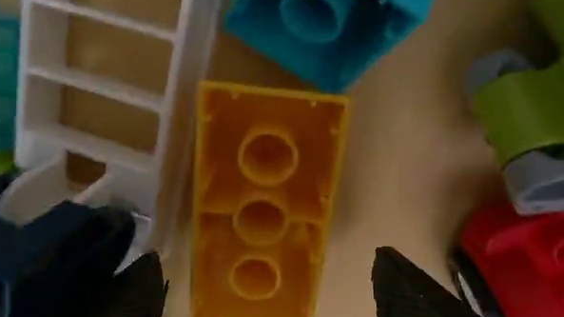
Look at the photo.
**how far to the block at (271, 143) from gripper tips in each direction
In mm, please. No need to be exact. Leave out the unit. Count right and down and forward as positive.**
(0, -32, 8)

